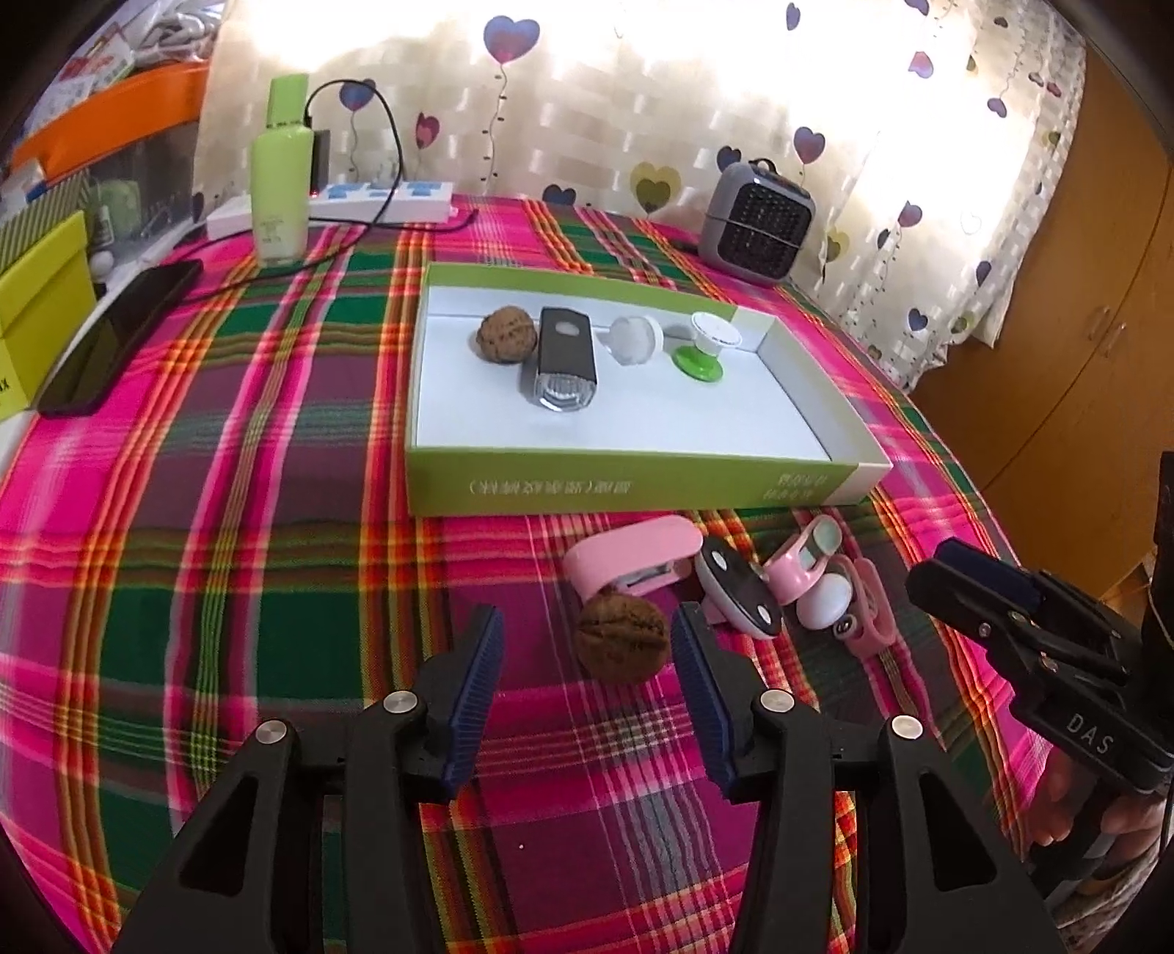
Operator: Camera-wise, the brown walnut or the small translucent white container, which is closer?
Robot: the brown walnut
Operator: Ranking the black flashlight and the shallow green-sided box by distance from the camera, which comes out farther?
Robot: the black flashlight
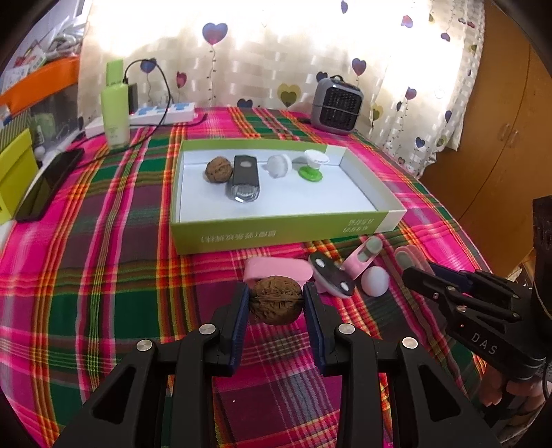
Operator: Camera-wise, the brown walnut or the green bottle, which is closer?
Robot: the brown walnut
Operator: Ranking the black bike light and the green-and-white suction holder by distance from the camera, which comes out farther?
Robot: the green-and-white suction holder
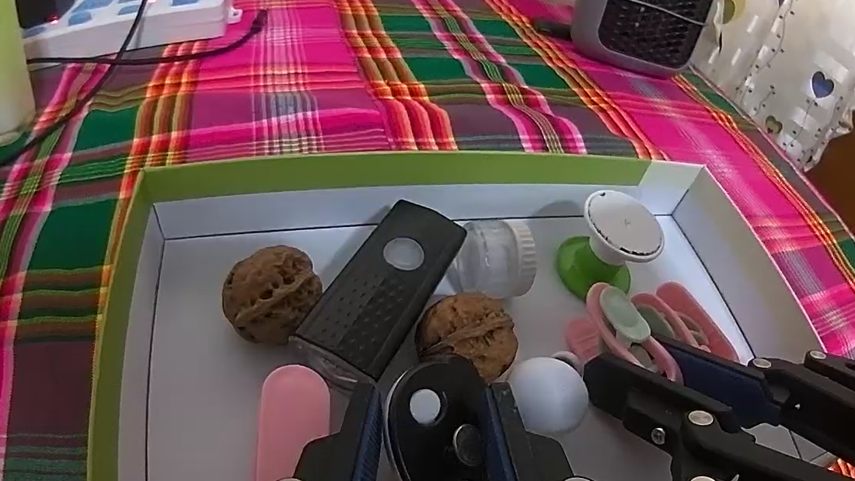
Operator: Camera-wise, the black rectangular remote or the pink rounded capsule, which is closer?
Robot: the pink rounded capsule
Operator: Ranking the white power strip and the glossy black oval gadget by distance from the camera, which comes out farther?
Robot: the white power strip
